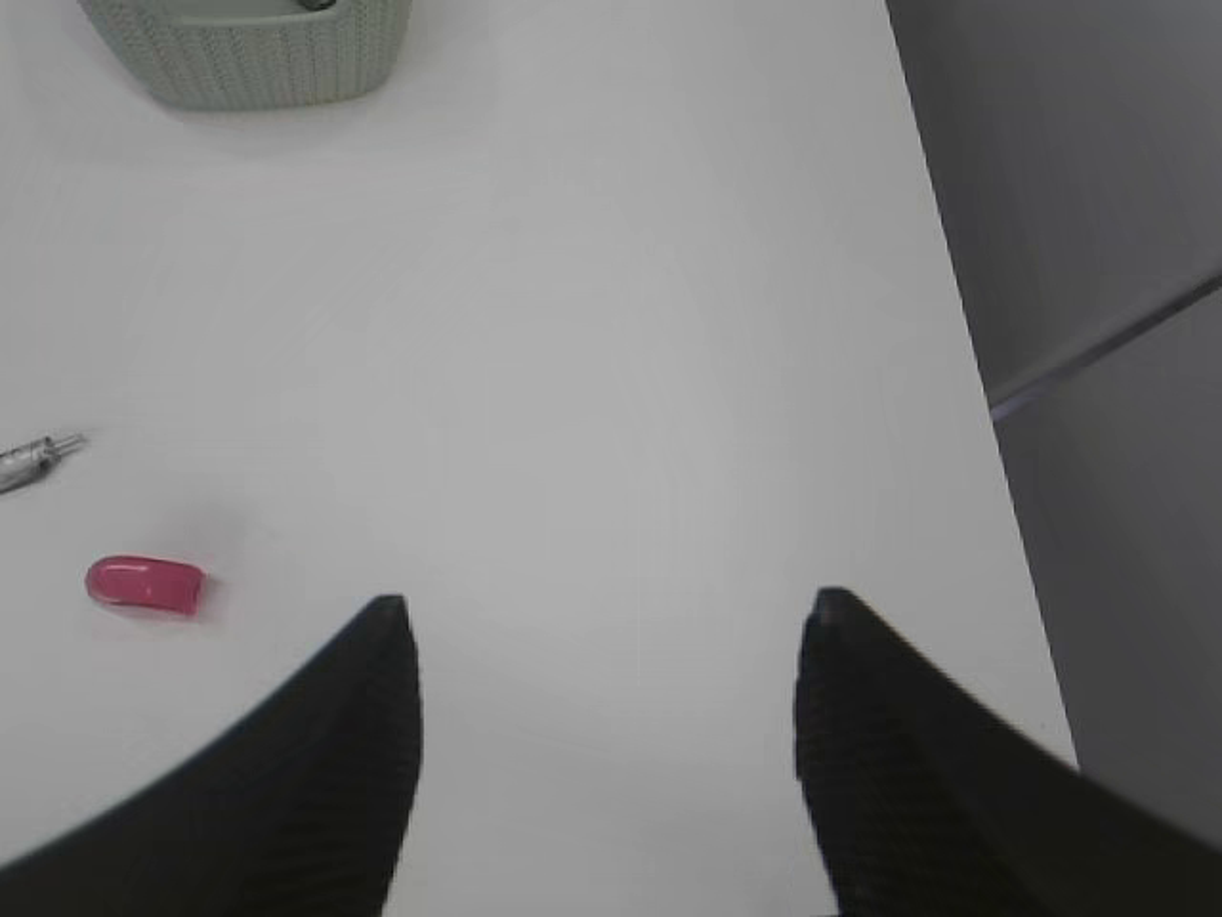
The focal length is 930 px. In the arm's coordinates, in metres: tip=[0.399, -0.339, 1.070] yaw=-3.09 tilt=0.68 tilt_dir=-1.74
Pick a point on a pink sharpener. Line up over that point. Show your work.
Pink sharpener: at (147, 583)
Spot straight below the gripper: (469, 643)
Error right in the image ~ -0.122 m
Error up in the image ~ 0.023 m
Image right, in the arm's axes = (cos(yaw), sin(yaw)) = (cos(-3.09), sin(-3.09)) = (-0.999, -0.052)
Image up, in the arm's axes = (-sin(yaw), cos(yaw)) = (0.052, -0.999)
Move = error right * image right + error up * image up = -0.122 * (-0.999, -0.052) + 0.023 * (0.052, -0.999) = (0.123, -0.017) m
Target = tip + move = (0.399, -0.339) + (0.123, -0.017) = (0.522, -0.356) m
Distance to move = sqrt(0.123**2 + (-0.017)**2) = 0.124 m
Already lined up (within 0.02 m)? 0.124 >= 0.02, so no
